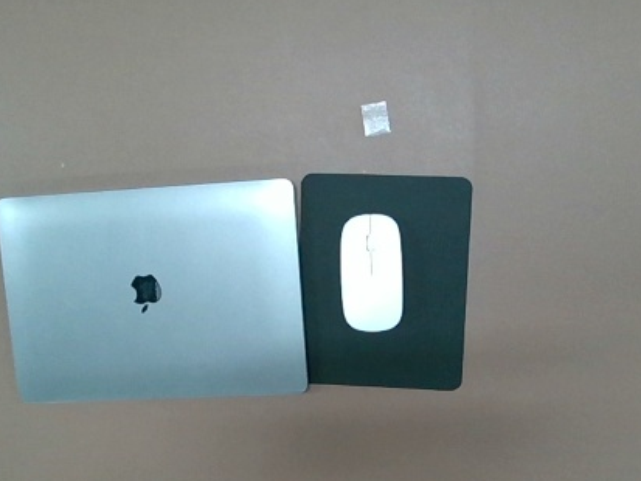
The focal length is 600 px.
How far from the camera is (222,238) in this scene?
0.59 m

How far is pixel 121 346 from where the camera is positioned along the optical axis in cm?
60.6

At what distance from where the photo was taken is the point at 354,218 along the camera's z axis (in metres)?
0.58

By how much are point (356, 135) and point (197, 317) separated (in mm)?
234

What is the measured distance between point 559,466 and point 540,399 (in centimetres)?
7.2

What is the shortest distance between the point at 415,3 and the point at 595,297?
0.32 m

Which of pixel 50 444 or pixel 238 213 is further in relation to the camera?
pixel 50 444

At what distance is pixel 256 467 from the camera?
0.61m

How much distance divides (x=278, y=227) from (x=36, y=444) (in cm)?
35.5

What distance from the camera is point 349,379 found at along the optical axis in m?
0.59

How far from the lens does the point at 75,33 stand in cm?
60.6

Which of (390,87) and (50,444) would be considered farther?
(50,444)

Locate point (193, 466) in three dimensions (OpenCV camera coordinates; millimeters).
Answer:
(-133, 237, 617)

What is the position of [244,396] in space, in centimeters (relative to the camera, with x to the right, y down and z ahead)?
(-7.7, 15.9, 60.4)

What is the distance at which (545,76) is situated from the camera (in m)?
0.56

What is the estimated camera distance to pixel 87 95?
0.61 meters

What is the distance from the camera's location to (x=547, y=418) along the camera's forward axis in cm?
57.2

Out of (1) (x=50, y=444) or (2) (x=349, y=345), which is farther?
(1) (x=50, y=444)

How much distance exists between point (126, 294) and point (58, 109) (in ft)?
0.64

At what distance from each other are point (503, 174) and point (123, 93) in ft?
1.23

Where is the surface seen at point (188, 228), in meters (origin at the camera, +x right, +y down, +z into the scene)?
(-0.127, -0.010, 0.590)
